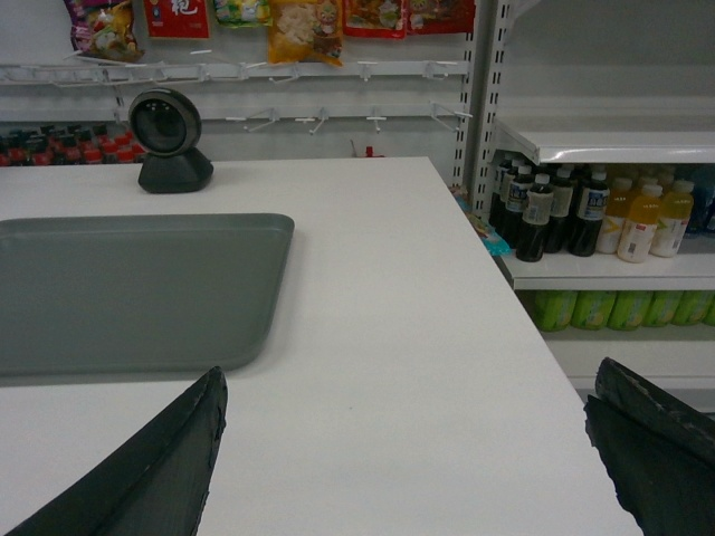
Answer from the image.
How far from the camera would you say the checkout @ (391, 335) is, in cm?

35.5

